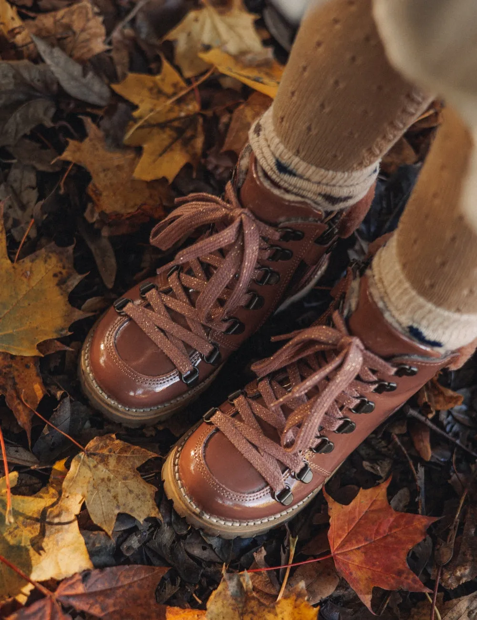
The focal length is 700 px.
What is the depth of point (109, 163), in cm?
49.4
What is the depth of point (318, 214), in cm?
37.5
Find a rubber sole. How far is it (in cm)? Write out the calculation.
Location: (213, 520)
Edge pixels: (163, 489), (285, 522)
Size in the image = sqrt((285 - 163)**2 + (522 - 489)**2) = 126 px
Real size ~ 7.4 cm
Depth = focal length * real size / size in the image = 700 * 7.4 / 126 = 41.1 cm
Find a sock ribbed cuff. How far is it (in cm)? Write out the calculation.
Location: (305, 173)
Edge pixels: (249, 139), (360, 199)
Size in the image = sqrt((360 - 249)**2 + (199 - 139)**2) = 126 px
Real size ~ 6.5 cm
Depth = focal length * real size / size in the image = 700 * 6.5 / 126 = 36.1 cm
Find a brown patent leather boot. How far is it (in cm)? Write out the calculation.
Location: (294, 421)
Edge pixels: (182, 516), (400, 335)
Size in the image = sqrt((400 - 182)**2 + (516 - 335)**2) = 283 px
Real size ~ 16.2 cm
Depth = focal length * real size / size in the image = 700 * 16.2 / 283 = 40.1 cm
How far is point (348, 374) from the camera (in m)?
0.364
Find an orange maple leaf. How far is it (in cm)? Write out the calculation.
Location: (375, 542)
Edge pixels: (356, 496), (393, 588)
Size in the image = sqrt((393 - 356)**2 + (588 - 496)**2) = 99 px
Real size ~ 5.9 cm
Depth = focal length * real size / size in the image = 700 * 5.9 / 99 = 41.7 cm
